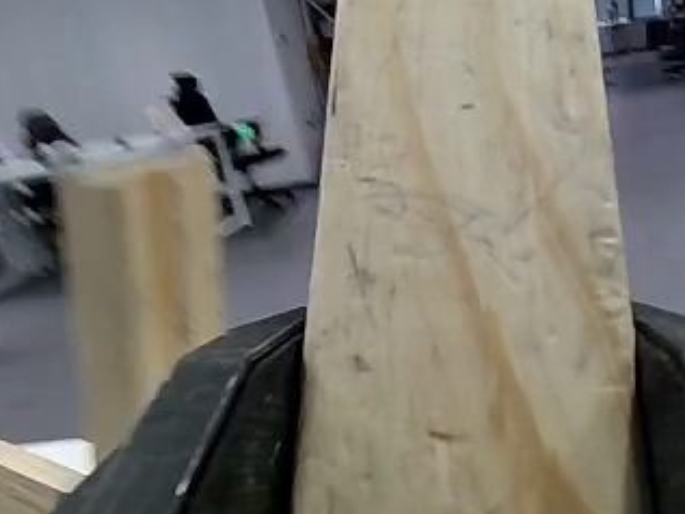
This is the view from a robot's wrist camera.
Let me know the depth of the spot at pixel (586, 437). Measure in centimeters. 6.8
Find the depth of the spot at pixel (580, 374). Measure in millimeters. 70
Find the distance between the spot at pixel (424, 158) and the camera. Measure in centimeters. 8.5
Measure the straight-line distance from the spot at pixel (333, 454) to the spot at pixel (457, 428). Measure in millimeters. 14
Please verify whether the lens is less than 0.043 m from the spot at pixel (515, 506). No.
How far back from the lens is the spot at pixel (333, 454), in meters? 0.075
